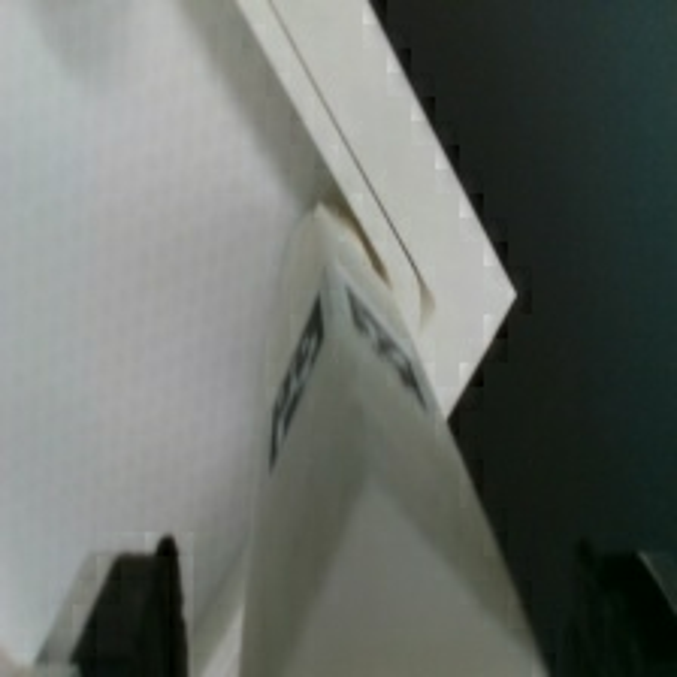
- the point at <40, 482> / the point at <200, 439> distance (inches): 2.4
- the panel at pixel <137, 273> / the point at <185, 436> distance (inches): 1.6
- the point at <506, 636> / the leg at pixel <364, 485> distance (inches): 0.9
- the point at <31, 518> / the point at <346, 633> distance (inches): 7.1
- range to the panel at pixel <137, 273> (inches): 6.9
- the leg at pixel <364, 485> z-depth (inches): 2.2
